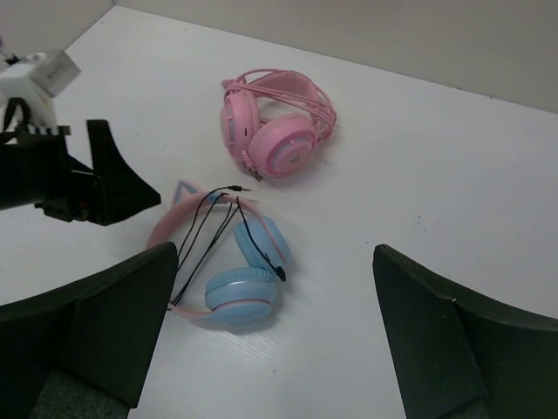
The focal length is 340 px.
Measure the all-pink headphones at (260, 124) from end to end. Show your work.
Physical size ~ 17.7 cm
Edge pixels: (221, 124), (334, 124)
Apparent size = 334 - 221 = 113 px
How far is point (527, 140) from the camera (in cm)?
55.9
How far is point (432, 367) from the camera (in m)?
0.089
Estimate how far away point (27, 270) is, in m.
0.499
